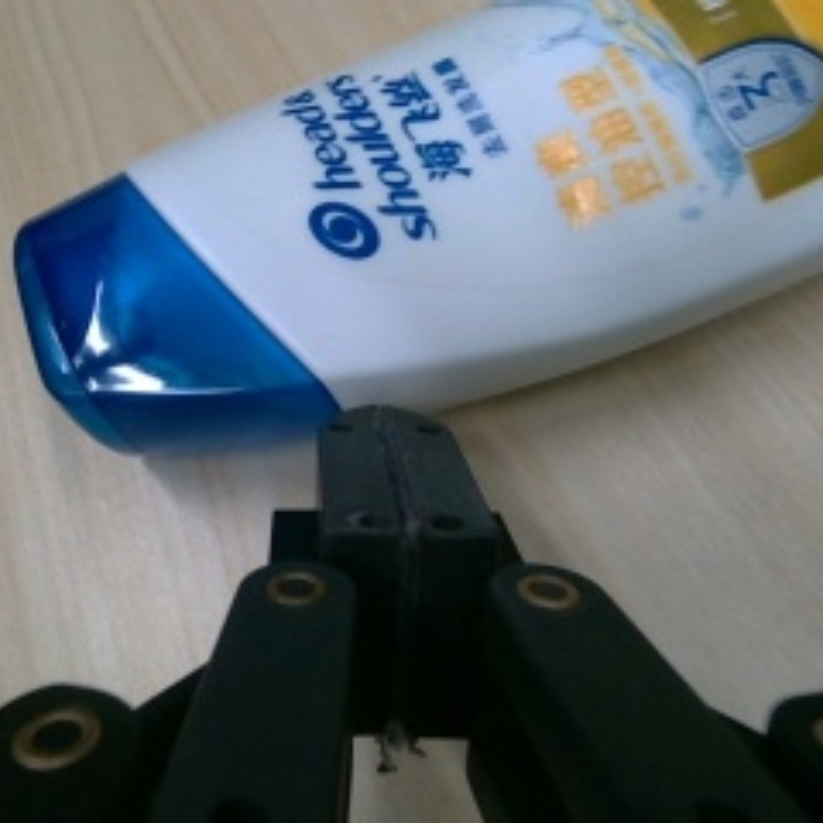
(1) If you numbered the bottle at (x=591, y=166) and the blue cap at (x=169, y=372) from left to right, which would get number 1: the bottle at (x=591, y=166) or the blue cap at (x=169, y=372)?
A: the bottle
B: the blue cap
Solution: B
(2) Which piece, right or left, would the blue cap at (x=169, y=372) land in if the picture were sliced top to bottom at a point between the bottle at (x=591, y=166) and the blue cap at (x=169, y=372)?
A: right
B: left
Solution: B
